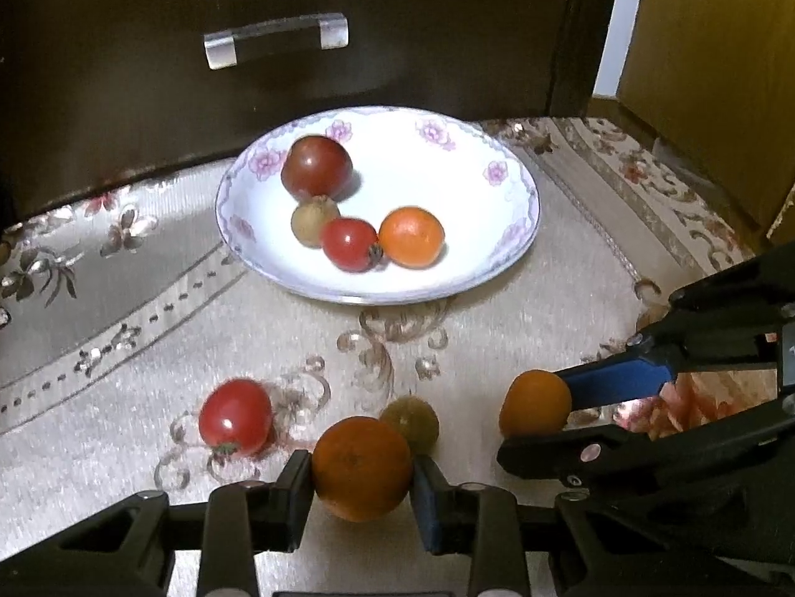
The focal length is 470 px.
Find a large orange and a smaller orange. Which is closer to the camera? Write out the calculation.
Large orange: pixel (363, 469), depth ≈ 13.6 cm
Smaller orange: pixel (412, 236), depth ≈ 22.3 cm
Compare the depths: 13.6 < 22.3
Closer to the camera: large orange
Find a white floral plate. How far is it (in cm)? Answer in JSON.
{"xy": [436, 162], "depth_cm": 28.8}
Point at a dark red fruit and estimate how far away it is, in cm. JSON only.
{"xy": [318, 165], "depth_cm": 24.8}
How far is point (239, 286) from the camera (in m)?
0.246
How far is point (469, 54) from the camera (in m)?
0.285
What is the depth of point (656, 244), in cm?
25.8
